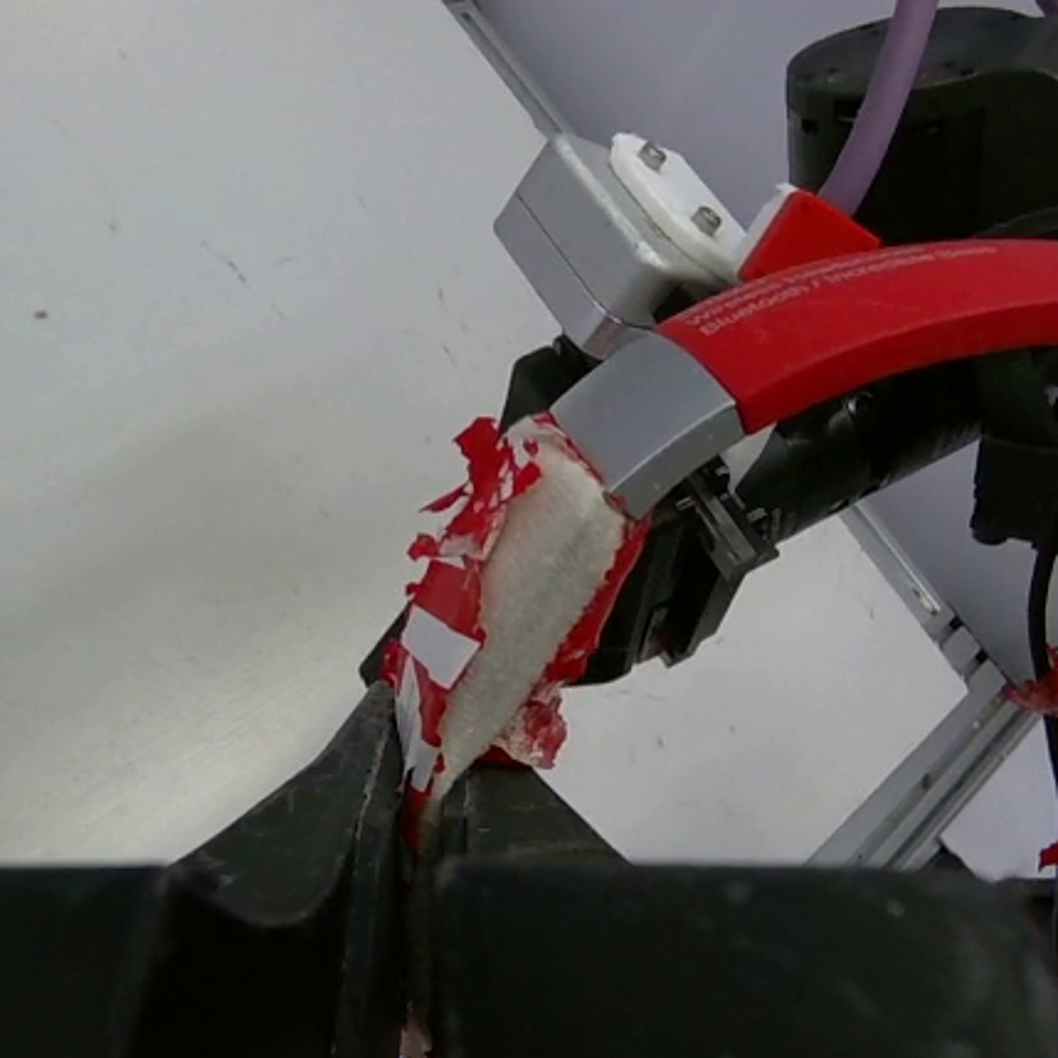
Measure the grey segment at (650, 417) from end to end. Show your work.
Actual span: about 1.4 cm
Endpoints: (593, 462), (707, 373)
Span in the image = sqrt((707 - 593)^2 + (462 - 373)^2) = 145 px
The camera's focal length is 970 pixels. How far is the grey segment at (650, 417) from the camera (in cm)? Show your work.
Distance = focal length * actual span / span in the image = 970 * 1.4 / 145 = 9.4 cm
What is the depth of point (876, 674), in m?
0.624
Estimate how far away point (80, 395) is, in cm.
49.4
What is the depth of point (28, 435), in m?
0.478
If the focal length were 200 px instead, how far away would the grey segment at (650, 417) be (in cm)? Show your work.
Distance = focal length * actual span / span in the image = 200 * 1.4 / 145 = 1.9 cm
